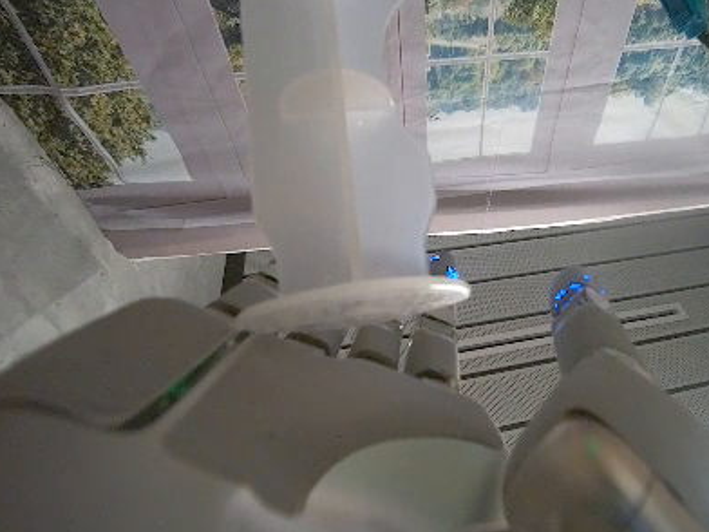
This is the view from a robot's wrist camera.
How far does point (635,279) lie from the point of view of this shot? Answer in millimeters.
The distance between the lens and point (635,279) is 1577 mm.
Is the distance from the camera to point (149,268) smaller than the distance from the camera to point (20,272)? Answer yes or no.
no
What depth does the camera see point (494,78) at? Answer in millimeters.
The picture puts point (494,78) at a depth of 724 mm.
How far off is point (510,294) from whoever took this picture? Answer in millimeters.
In camera coordinates, point (510,294) has a depth of 1607 mm.
Give the depth of point (2,104) relative to the camera. Answer in millimeters.
The picture puts point (2,104) at a depth of 795 mm.
Tell me the distance from the viewpoint to point (406,71). Answer in millimeters.
From the viewpoint of this photo, point (406,71) is 722 mm away.
